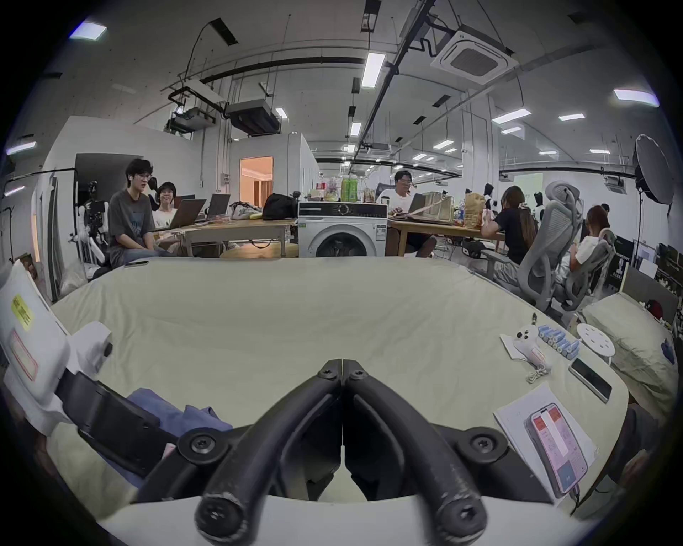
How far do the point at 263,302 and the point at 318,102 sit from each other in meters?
8.438

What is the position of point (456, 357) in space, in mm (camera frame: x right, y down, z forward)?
(218, 159, 322)

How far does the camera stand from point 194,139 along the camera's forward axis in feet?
13.320

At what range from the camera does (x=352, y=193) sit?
122.2 cm

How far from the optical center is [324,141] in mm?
7154

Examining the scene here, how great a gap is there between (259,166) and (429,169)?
655.1 centimetres

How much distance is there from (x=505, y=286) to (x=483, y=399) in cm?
116.5

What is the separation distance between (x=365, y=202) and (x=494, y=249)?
3.434m

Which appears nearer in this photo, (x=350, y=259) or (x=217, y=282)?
(x=217, y=282)

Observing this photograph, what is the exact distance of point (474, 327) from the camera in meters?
0.408

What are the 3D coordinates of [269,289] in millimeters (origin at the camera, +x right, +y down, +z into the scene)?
(-223, 49, 605)

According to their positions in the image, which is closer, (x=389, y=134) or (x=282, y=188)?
(x=282, y=188)

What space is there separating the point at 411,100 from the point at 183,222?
8.129 meters

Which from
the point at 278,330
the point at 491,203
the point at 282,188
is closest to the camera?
the point at 278,330

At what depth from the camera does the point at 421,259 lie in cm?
105.3

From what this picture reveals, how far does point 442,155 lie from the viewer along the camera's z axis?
22.278 ft

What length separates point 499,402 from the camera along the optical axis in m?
0.207

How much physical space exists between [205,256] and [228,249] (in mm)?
266

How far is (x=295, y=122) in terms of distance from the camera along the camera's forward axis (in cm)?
656.6

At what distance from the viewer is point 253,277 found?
0.700 m

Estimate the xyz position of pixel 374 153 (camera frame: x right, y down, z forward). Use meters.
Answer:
(1.355, -4.967, 7.407)

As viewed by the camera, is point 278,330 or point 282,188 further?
point 282,188

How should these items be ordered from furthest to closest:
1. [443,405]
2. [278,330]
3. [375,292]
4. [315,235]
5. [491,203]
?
[491,203] → [315,235] → [375,292] → [278,330] → [443,405]
